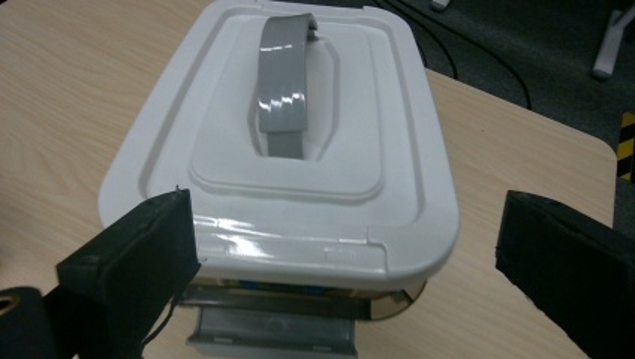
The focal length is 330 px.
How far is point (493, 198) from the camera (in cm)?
34.4
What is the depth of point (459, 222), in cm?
17.9
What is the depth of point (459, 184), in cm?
35.0
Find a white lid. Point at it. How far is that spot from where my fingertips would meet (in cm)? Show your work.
Where the fingertips would meet: at (342, 198), depth: about 11.2 cm
White lid: at (337, 219), depth: about 18.2 cm
Ahead = object depth - fingertip depth = 18.2 - 11.2 = 7.0 cm
Right of the fingertips: about 0.3 cm
Down from the fingertips: about 1.6 cm
Total distance = sqrt(ahead^2 + right^2 + down^2) = sqrt(7.0^2 + 0.3^2 + 1.6^2) = 7.2 cm
